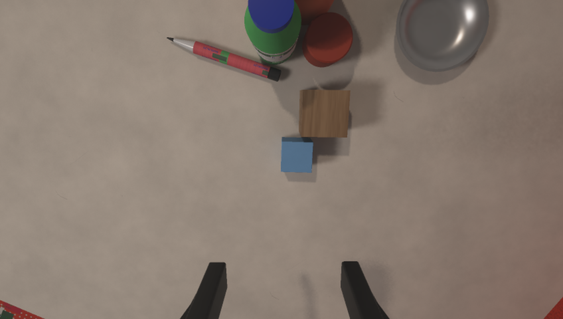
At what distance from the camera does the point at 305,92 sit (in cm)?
28.6

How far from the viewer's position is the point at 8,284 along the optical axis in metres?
0.389

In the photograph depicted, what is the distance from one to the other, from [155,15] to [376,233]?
14.80 inches

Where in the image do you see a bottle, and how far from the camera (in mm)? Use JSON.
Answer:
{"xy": [273, 24], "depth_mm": 186}

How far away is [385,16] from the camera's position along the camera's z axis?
0.315 metres

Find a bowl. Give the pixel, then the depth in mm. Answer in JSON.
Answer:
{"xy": [441, 32], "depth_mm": 315}

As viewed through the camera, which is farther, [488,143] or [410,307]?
[410,307]

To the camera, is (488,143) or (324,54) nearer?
(324,54)

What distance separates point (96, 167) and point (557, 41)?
1.854ft

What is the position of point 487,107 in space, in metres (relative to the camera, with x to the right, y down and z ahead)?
(0.247, -0.062, 0.337)

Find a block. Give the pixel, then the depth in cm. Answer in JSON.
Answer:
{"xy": [297, 155], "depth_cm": 31.4}

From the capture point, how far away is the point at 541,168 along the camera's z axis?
354 mm

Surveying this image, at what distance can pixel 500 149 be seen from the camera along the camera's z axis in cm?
34.9

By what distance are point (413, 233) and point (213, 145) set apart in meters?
0.284

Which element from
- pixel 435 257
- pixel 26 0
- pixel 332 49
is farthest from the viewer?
pixel 435 257

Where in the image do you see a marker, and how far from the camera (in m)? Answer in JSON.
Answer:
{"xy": [230, 58], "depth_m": 0.311}

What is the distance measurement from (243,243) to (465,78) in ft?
1.118

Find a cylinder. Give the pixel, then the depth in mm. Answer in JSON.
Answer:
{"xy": [327, 39], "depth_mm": 274}

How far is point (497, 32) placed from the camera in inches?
12.55

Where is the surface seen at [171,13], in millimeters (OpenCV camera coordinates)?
(-122, -162, 313)

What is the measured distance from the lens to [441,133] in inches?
13.54

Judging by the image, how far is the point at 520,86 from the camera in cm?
33.2
